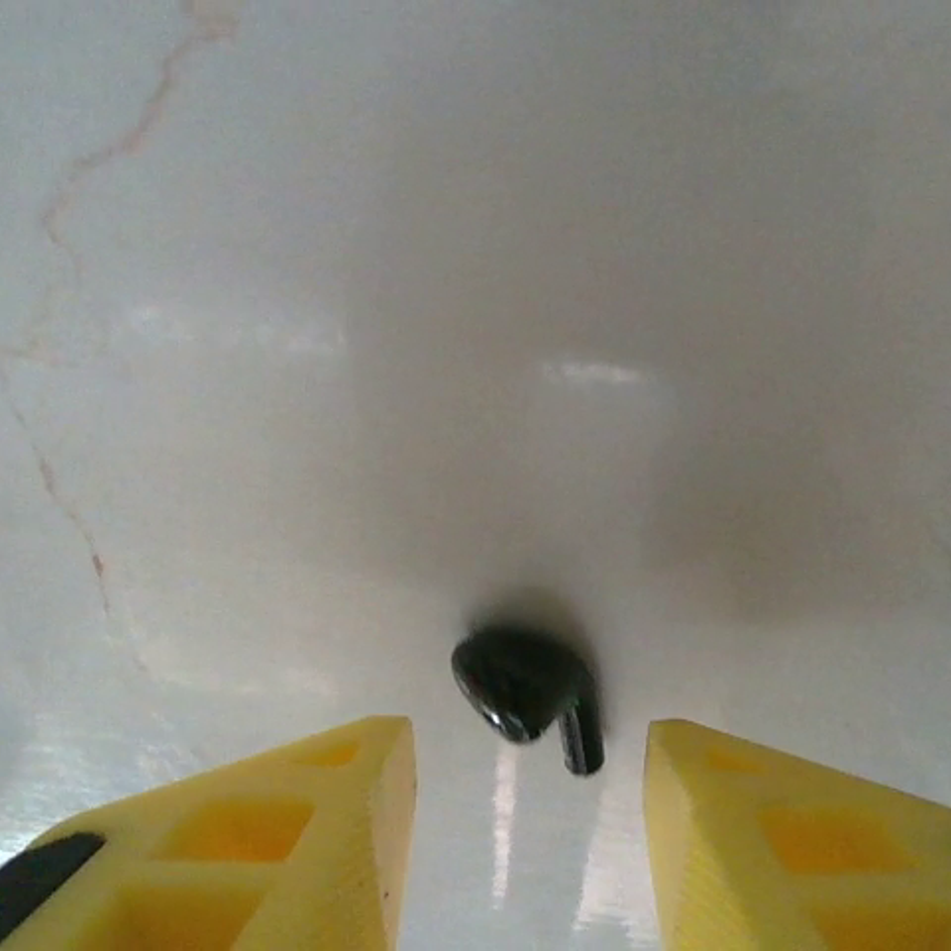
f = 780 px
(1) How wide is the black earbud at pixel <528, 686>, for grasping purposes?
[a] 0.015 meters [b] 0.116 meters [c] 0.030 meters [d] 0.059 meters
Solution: a
